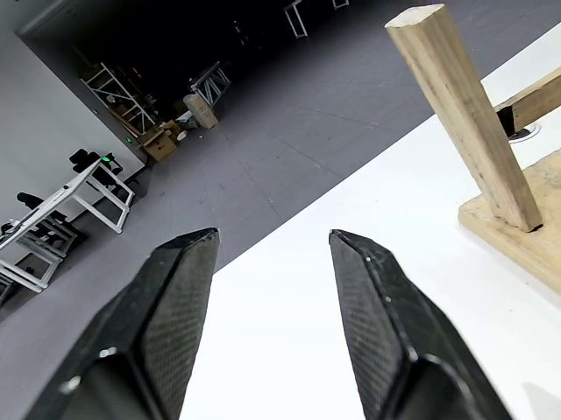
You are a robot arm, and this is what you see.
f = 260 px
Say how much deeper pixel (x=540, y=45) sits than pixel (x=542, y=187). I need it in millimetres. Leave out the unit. 191
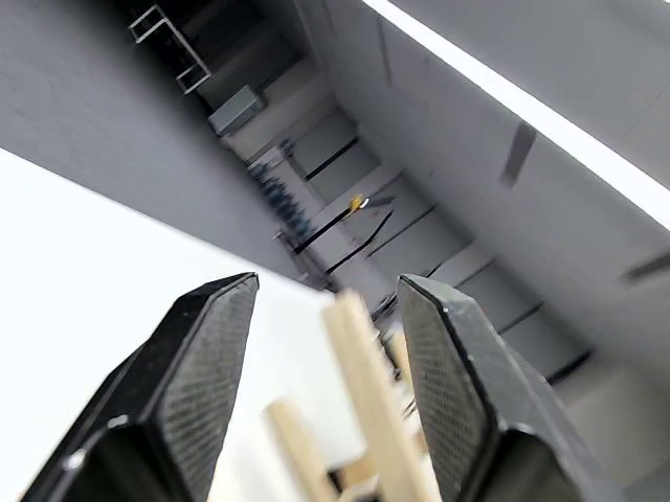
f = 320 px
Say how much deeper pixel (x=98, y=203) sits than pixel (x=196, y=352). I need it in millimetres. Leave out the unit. 314
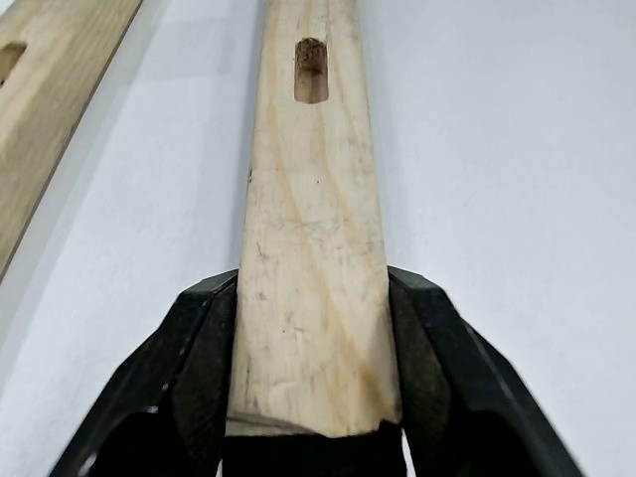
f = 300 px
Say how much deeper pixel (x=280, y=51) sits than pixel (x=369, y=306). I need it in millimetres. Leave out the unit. 40
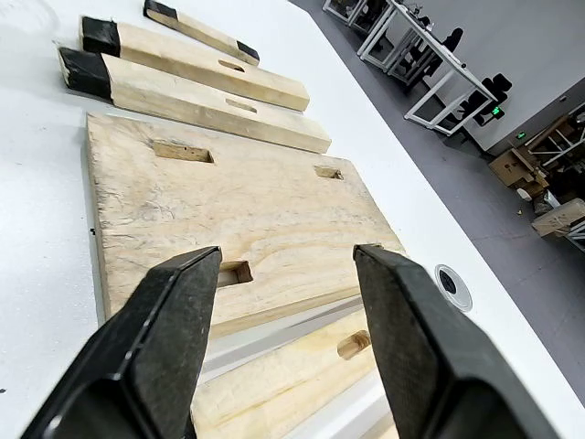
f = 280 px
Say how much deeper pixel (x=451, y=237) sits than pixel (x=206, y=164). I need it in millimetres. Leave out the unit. 208
